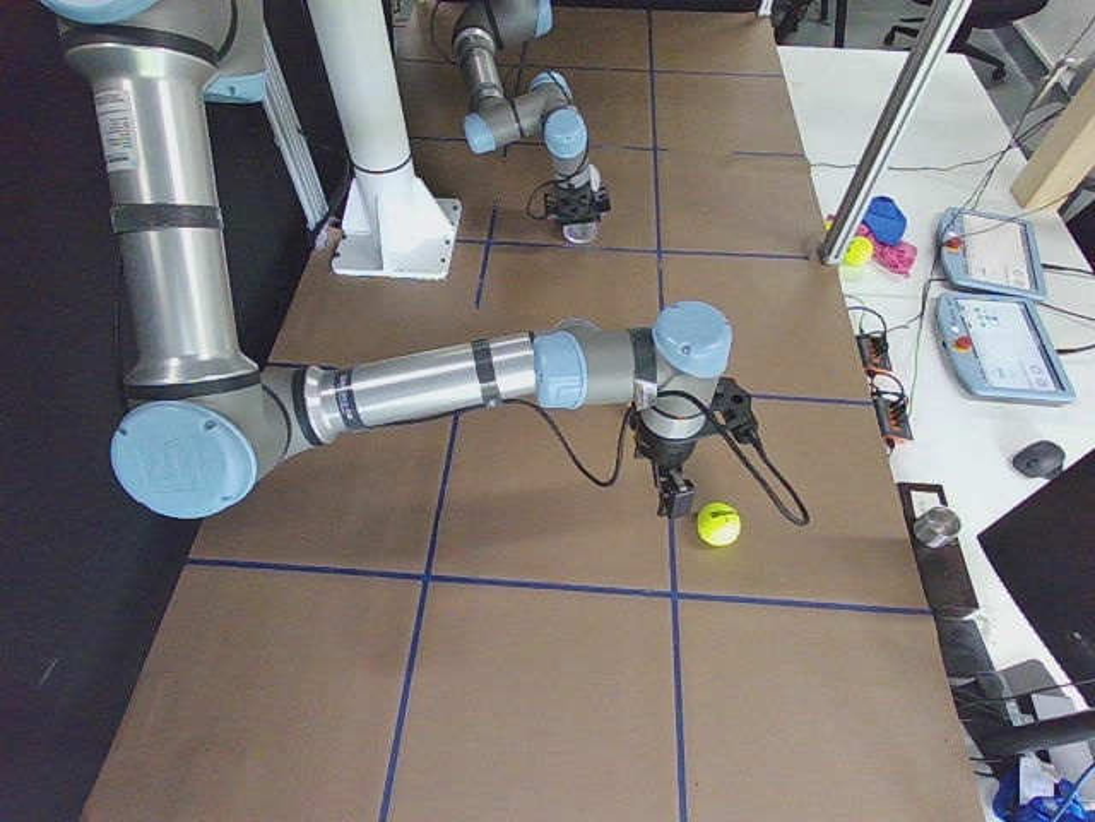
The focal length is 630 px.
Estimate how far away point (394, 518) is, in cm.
107.9
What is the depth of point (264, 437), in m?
0.623
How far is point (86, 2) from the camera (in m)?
0.486
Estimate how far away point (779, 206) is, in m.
1.558
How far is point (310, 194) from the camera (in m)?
1.377
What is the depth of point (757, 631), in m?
0.974
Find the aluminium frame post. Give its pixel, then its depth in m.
(883, 153), 1.202 m
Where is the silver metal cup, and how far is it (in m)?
(938, 526), 1.082 m
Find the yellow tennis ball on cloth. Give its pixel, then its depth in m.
(859, 250), 1.551 m
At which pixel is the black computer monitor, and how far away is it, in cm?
(1042, 550), 89.1 cm
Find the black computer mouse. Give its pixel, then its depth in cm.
(1042, 459), 122.8 cm
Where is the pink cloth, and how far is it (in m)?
(902, 256), 1.580 m
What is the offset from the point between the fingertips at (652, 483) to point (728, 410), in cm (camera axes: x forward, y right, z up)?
-12.8, 6.7, 10.3
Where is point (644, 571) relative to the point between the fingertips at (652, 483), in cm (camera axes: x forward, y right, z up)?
16.1, 1.3, -16.3
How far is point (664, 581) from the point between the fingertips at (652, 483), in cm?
23.8
